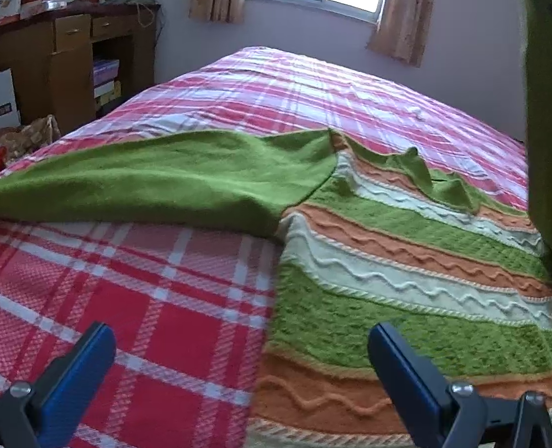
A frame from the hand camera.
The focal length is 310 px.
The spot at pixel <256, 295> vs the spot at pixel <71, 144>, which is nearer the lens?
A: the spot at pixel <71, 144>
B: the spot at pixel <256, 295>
B: the spot at pixel <256, 295>
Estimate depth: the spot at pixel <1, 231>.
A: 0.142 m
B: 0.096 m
A: 0.142 m
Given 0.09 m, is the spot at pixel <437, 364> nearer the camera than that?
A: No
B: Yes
A: No
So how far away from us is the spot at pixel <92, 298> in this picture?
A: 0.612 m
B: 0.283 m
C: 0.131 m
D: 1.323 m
C: 0.131 m
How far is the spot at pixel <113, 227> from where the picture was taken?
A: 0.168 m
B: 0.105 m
A: 0.168 m
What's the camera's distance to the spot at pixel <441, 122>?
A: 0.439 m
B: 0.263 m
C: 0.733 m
C: 0.733 m
